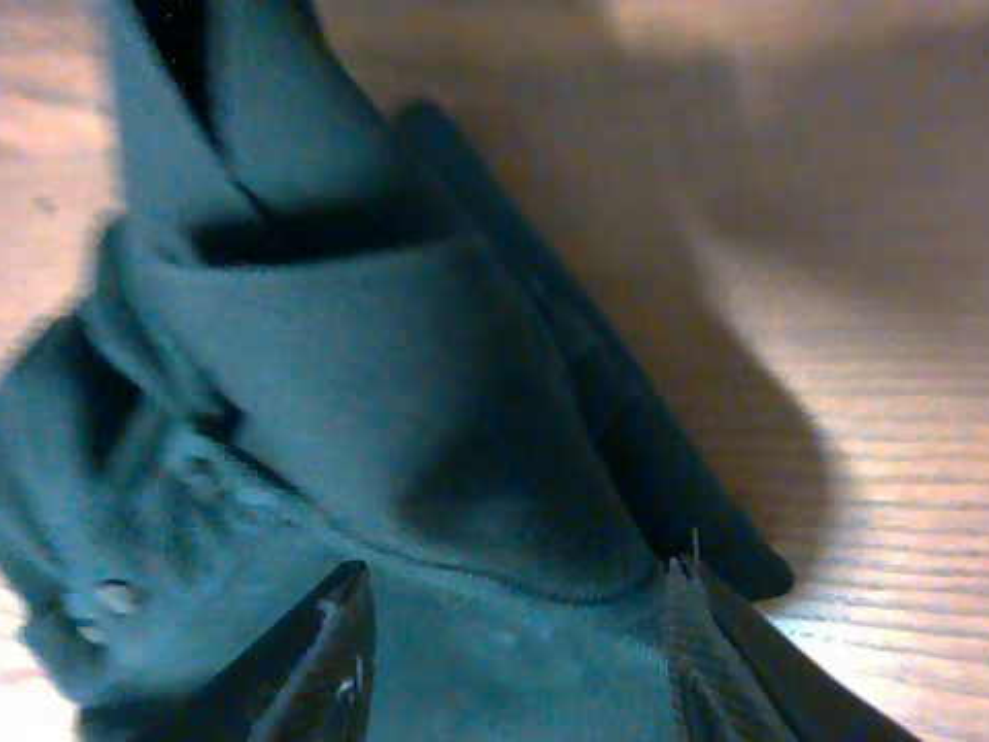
I'm the arm. In my wrist camera, how far is the dark garment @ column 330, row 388 above or below where I'm pointing in cm?
1.8 up
Tell me which way, left or right, the TCP should go for the dark garment.
left
Report the distance the dark garment lies ahead of the fingertips along the gripper's heading. (Unit: cm)
3.6
